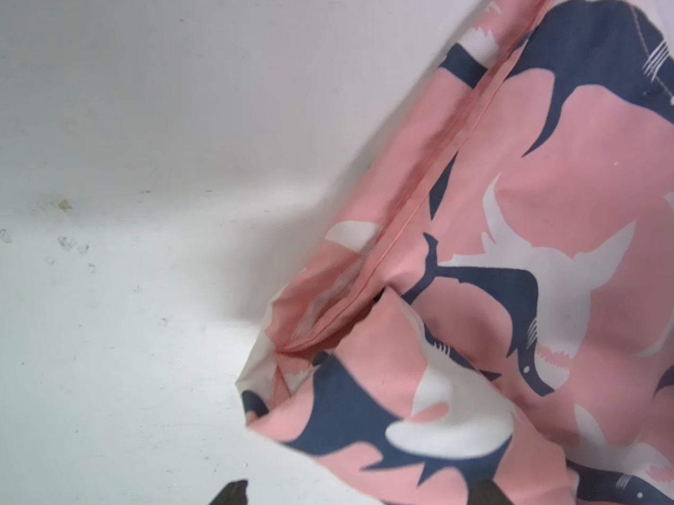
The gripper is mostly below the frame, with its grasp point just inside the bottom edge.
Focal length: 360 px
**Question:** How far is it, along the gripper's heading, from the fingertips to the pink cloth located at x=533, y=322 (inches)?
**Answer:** Estimated 4.4 in.

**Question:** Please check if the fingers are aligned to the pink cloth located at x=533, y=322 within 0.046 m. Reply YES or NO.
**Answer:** NO

